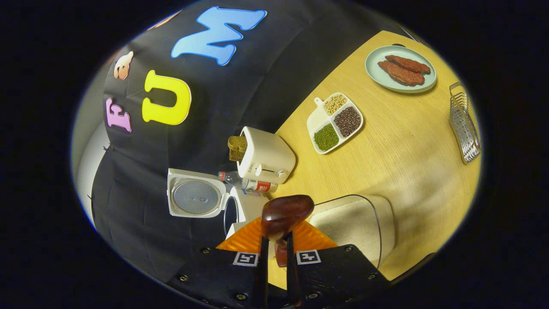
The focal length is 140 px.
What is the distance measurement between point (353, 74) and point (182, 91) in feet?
2.104

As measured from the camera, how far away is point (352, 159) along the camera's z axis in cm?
26.8

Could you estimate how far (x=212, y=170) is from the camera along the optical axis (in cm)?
77.3

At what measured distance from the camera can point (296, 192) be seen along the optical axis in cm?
40.1

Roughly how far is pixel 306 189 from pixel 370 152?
209mm

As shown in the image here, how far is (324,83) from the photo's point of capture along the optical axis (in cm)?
37.6

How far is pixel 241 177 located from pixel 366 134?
13.61 inches

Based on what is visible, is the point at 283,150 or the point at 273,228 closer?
the point at 273,228

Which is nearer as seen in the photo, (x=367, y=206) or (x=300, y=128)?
(x=367, y=206)

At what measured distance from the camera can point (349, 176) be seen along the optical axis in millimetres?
266

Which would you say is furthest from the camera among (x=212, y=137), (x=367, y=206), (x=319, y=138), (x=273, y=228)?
(x=212, y=137)

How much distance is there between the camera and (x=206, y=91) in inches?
17.84

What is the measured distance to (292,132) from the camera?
0.484 metres

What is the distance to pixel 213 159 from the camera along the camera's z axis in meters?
0.726

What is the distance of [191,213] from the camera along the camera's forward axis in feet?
1.441

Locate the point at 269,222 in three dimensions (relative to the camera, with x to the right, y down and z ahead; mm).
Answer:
(-4, 49, 83)

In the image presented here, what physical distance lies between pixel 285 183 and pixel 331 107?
11.99 inches

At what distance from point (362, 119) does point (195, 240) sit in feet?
5.280

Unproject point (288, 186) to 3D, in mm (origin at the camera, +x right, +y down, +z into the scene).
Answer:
(44, 104, 438)

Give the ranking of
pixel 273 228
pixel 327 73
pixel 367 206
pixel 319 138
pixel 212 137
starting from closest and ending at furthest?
pixel 273 228
pixel 367 206
pixel 319 138
pixel 327 73
pixel 212 137

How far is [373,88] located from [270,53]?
0.371 meters

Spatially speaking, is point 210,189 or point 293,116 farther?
point 293,116

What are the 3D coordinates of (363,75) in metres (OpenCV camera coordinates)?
(0.239, -0.254, 0.247)
